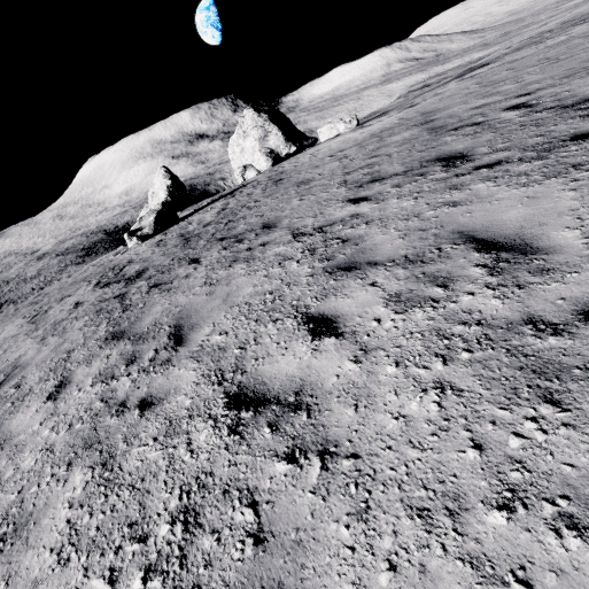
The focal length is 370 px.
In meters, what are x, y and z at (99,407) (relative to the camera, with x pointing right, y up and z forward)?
(-2.25, -1.31, 4.41)

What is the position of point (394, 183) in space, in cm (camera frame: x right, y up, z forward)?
(197, 218, 709)

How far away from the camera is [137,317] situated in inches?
266

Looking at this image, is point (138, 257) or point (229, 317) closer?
point (229, 317)

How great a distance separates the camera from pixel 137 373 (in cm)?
471

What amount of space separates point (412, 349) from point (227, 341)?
7.47ft

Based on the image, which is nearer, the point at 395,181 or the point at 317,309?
the point at 317,309

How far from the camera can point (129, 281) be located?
397 inches

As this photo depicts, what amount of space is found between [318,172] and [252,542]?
11.8 m

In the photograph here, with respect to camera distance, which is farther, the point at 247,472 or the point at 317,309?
the point at 317,309

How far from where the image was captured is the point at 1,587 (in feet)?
8.96

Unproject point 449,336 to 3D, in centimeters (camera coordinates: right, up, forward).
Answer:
(121, -33, 277)

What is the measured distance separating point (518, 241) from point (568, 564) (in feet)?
9.19

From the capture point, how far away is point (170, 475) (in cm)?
289

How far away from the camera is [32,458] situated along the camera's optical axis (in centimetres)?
408

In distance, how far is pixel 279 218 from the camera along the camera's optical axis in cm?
877

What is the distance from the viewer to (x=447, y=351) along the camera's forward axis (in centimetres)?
266

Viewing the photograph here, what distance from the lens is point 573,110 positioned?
6.17m

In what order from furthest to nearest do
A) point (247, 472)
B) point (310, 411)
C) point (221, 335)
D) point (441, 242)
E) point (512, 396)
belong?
point (221, 335), point (441, 242), point (310, 411), point (247, 472), point (512, 396)

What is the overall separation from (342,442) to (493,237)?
2.69 metres

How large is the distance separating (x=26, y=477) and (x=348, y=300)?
145 inches

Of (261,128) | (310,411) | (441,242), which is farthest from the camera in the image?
(261,128)

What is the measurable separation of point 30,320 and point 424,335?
12.8 m
